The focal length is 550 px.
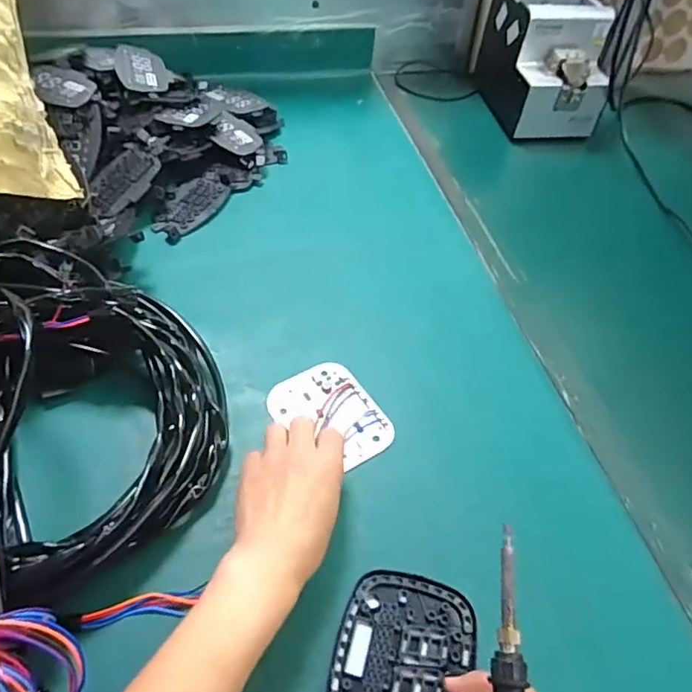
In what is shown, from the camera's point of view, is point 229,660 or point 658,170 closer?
point 229,660

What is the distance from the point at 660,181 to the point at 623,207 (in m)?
0.073

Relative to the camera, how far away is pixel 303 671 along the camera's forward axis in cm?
34.3

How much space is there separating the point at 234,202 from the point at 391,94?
379mm

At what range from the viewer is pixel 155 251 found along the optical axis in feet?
1.983

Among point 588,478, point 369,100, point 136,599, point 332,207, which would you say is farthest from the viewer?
point 369,100

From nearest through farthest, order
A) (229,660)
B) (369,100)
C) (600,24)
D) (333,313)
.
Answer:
(229,660) → (333,313) → (600,24) → (369,100)

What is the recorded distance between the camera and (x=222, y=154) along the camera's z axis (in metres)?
0.701

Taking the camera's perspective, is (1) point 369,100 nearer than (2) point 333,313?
No

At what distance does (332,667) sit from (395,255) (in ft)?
1.363

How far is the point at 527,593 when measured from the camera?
521 mm

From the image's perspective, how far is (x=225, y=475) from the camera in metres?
0.437

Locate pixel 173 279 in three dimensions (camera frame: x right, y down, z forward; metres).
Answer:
(-0.181, -0.068, 0.581)

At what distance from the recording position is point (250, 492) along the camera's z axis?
1.202 ft

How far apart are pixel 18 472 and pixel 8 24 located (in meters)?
0.404

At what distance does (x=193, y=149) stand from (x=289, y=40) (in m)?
0.303

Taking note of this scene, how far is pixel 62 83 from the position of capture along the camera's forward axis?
0.661 m

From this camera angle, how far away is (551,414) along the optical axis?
50.1 cm

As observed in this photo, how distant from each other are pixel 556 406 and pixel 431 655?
24.7 centimetres

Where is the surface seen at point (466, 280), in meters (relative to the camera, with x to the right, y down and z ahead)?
(0.128, -0.068, 0.593)

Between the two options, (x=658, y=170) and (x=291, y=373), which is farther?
(x=658, y=170)

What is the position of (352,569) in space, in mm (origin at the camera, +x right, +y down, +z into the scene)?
(5, 162, 390)

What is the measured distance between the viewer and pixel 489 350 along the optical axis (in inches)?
21.35
